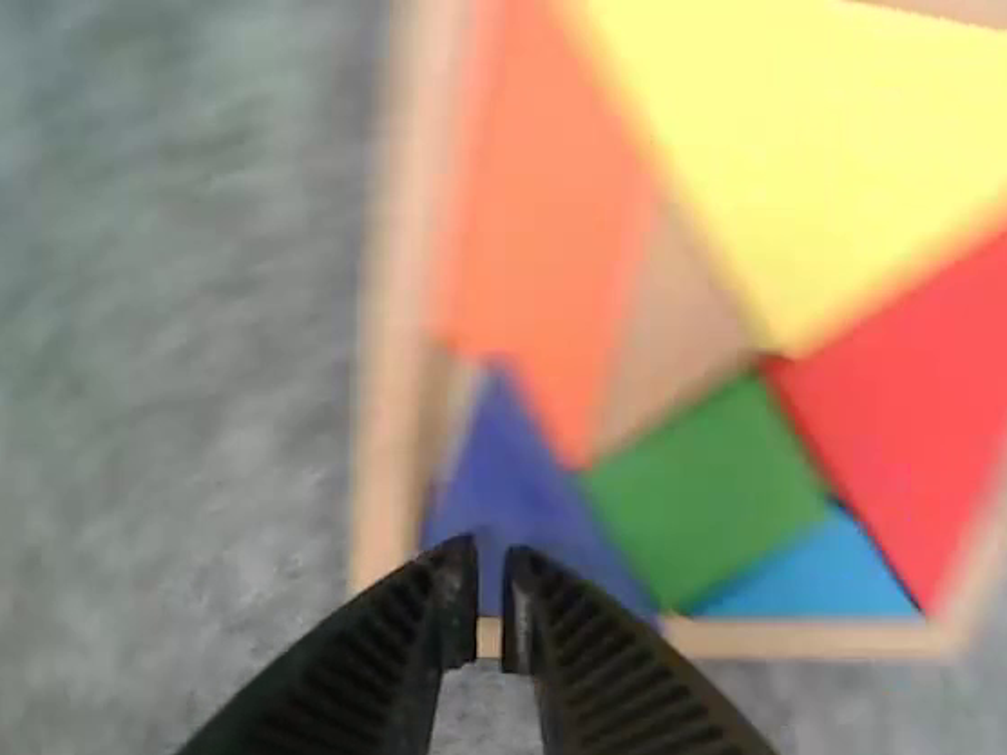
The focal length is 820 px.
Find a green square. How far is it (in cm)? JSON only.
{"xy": [718, 487], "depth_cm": 14.2}
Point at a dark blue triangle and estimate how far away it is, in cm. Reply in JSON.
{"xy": [508, 493], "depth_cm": 13.6}
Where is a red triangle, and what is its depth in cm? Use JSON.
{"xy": [906, 406], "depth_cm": 14.2}
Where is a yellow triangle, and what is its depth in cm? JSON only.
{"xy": [843, 143], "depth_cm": 11.8}
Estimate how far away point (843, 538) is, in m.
0.153
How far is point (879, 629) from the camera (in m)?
0.166
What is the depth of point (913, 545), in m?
0.157
